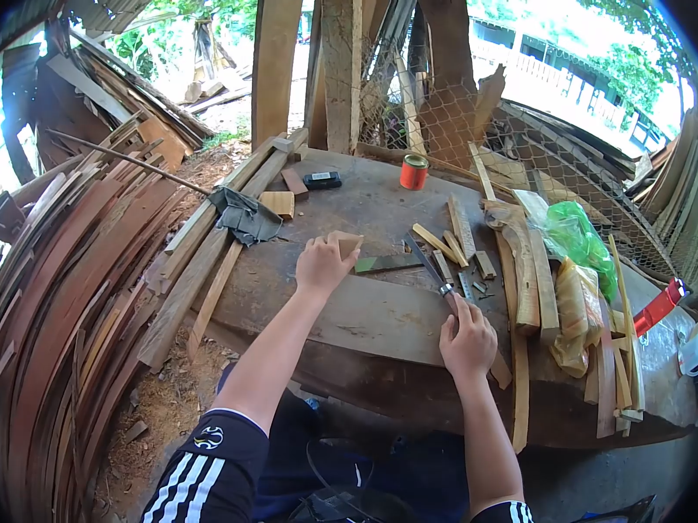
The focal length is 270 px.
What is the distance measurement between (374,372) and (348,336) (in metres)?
0.08

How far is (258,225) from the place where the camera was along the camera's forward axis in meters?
0.61

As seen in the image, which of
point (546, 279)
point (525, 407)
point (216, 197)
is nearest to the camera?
point (525, 407)

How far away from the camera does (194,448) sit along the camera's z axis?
196 mm

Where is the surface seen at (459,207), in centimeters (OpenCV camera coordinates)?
(29.8, -14.7, 67.1)

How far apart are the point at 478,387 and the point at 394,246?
0.36 m

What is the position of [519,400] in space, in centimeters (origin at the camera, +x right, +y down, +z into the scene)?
(32.3, 25.5, 37.7)

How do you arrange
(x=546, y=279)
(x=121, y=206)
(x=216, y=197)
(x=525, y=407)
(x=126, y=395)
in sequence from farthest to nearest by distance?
(x=121, y=206) > (x=126, y=395) > (x=216, y=197) > (x=546, y=279) > (x=525, y=407)

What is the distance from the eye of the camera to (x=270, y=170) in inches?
29.59

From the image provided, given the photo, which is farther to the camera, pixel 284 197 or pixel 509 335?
pixel 284 197

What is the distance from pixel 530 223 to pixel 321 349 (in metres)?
0.72

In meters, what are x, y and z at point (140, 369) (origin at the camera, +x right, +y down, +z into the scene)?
(-1.067, 0.553, 0.986)

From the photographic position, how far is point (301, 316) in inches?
16.34

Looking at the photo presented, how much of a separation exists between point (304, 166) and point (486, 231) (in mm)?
585

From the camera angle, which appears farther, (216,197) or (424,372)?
(216,197)

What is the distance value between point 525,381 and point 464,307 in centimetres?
21.0

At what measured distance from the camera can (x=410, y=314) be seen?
0.48 meters

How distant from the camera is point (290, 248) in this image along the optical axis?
0.61m

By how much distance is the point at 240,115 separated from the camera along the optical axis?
3.06 m

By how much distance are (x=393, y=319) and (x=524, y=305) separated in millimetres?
275

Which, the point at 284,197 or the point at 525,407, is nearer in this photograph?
the point at 525,407

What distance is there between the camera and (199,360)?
112.6cm

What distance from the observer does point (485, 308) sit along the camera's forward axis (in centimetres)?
52.3
